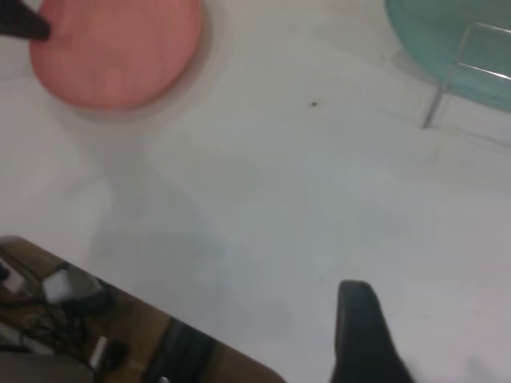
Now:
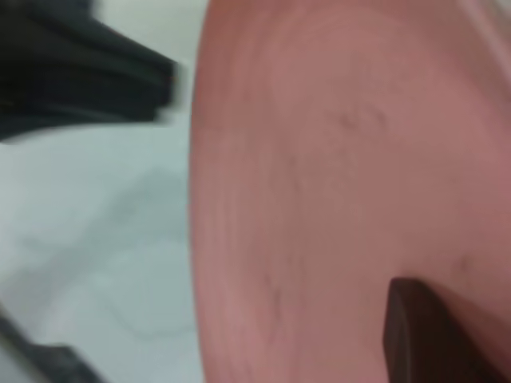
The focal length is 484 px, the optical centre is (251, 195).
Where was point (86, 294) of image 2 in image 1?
[24, 191]
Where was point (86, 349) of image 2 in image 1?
[30, 236]
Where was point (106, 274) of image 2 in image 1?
[44, 173]
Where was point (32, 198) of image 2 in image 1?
out of view
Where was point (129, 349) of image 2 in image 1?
[77, 231]
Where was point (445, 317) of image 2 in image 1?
on the gripper
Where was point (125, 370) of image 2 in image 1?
[74, 248]
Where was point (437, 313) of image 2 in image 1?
on the gripper
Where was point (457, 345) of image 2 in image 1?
on the gripper
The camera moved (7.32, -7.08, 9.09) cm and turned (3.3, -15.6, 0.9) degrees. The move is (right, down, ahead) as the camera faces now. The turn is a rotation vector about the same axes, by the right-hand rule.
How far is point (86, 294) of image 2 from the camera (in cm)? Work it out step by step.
In image 1: (24, 191)
Lens distortion: small
With the camera's turn undone = (24, 191) rotated by (-3.3, 15.6, -0.9) degrees = (170, 221)
Disparity in x = 170 - 86 = 84 px
Pixels from centre = 170 - 251 = -81 px
Depth = (focal length * move right - pixels from centre * move ahead) / disparity = (484 * 7.32 - (-81) * 9.09) / 84 = (3542.88 - (-736.29)) / 84 = 4279.17 / 84 = 50.9 cm
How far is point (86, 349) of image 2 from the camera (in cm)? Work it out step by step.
In image 1: (30, 236)
Lens distortion: small
With the camera's turn undone = (30, 236) rotated by (-3.3, 15.6, -0.9) degrees = (175, 262)
Disparity in x = 175 - 86 = 89 px
Pixels from centre = 175 - 251 = -76 px
Depth = (focal length * move right - pixels from centre * move ahead) / disparity = (484 * 7.32 - (-76) * 9.09) / 89 = (3542.88 - (-690.84)) / 89 = 4233.72 / 89 = 47.6 cm
